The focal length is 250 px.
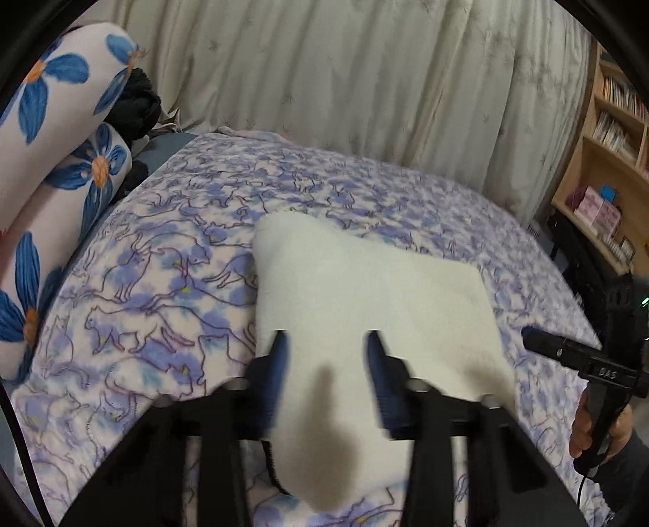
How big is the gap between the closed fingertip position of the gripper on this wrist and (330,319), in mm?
69

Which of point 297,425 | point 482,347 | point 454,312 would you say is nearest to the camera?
point 297,425

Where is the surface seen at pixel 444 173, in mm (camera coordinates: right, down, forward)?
(611, -510, 1075)

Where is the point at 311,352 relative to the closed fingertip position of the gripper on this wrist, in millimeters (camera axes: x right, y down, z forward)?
(-8, 22, 46)

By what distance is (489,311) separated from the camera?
265 millimetres

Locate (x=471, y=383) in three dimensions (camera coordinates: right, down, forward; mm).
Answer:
(156, 114, 211)

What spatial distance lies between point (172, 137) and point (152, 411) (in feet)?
3.206

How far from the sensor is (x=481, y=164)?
1.030 metres

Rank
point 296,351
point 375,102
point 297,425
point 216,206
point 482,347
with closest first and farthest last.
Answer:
point 297,425 → point 296,351 → point 482,347 → point 216,206 → point 375,102

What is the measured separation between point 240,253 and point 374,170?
652mm

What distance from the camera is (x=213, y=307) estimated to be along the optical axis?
29.3 cm

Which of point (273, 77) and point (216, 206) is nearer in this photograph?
point (216, 206)

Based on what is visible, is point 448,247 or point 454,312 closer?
point 454,312

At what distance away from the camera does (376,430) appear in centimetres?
14.8

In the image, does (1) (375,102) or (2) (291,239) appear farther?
(1) (375,102)

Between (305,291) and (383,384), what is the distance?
13.3cm

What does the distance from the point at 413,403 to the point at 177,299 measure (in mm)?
303

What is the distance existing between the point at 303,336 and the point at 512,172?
4.441 feet

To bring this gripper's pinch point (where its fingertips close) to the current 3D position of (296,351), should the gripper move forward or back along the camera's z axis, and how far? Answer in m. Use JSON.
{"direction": "forward", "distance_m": 0.046}

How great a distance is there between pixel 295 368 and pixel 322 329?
0.038 meters

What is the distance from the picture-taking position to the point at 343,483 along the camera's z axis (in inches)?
4.86

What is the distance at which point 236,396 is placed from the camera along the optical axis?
74mm

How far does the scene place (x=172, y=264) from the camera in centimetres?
31.6

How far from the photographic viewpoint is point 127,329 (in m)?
0.229

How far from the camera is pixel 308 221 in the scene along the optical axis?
29.7 centimetres

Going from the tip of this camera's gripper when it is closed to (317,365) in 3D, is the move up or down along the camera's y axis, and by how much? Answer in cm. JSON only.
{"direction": "down", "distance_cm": 3.0}

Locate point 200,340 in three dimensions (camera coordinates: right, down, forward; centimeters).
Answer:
(-14.2, 7.6, 25.8)
